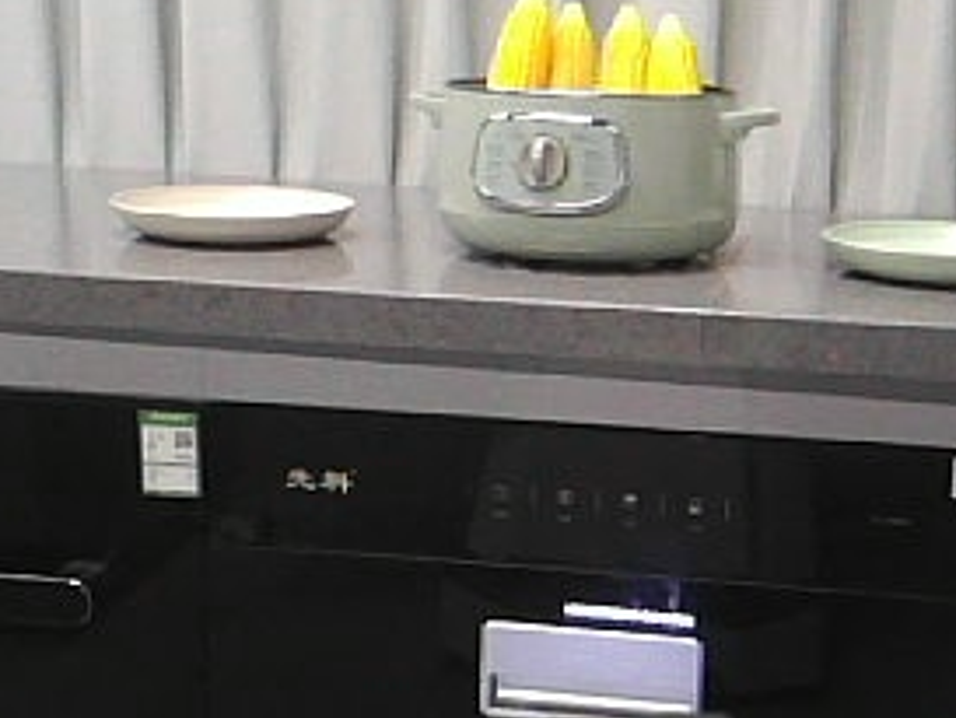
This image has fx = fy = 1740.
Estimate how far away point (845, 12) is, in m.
1.746
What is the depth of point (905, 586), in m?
1.234
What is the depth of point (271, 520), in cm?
128.4
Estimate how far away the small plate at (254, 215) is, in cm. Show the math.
Real size ≈ 17.4 cm
Edge pixels: (120, 215), (344, 215)
Apparent size = 344 - 120 = 224 px
Depth = focal length * real size / apparent size = 1740 * 17.4 / 224 = 135.2 cm
